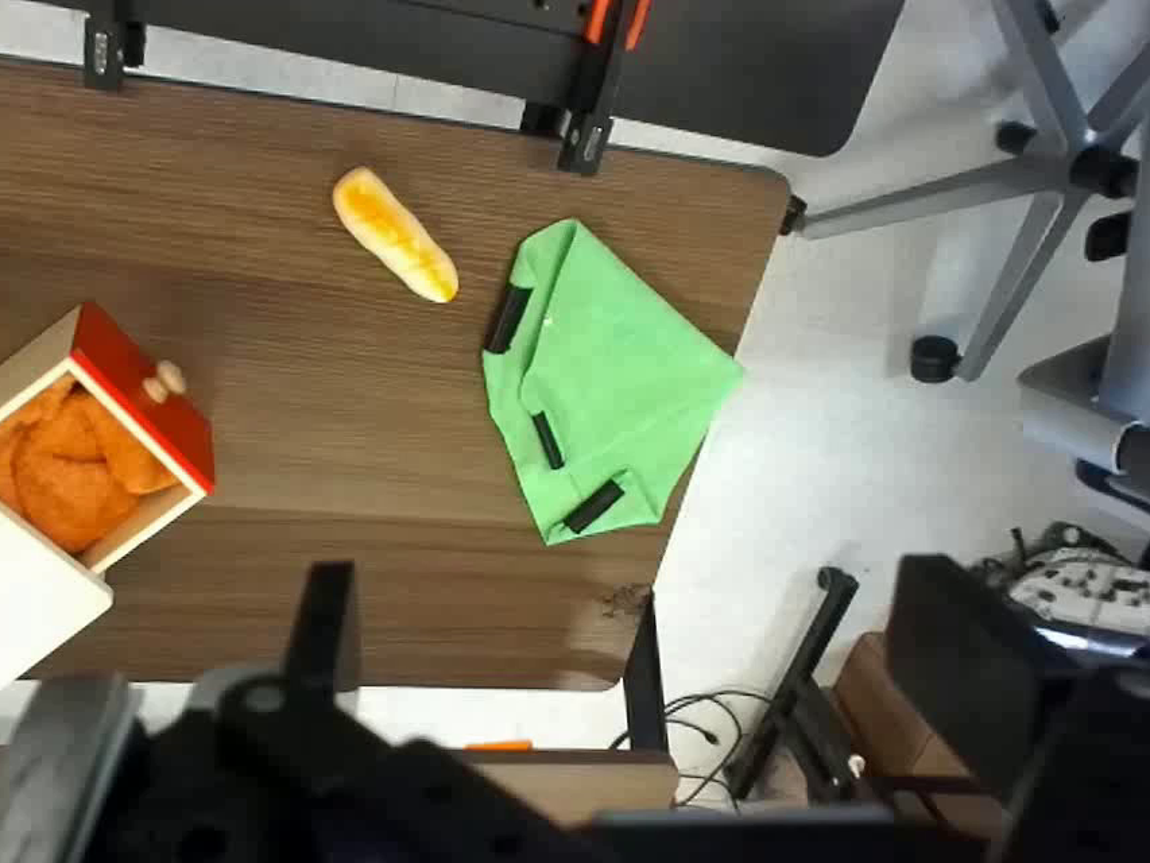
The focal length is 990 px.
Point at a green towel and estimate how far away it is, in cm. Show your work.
Location: (608, 366)
Edges: (514, 467), (662, 301)
Size in pixels = sqrt((662 - 514)^2 + (467 - 301)^2) = 222 px
Physical size ≈ 15.6 cm
Distance = focal length * physical size / size in pixels = 990 * 15.6 / 222 = 69.6 cm
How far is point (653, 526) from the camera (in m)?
0.773
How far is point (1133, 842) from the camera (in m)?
0.085
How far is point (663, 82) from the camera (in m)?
0.591
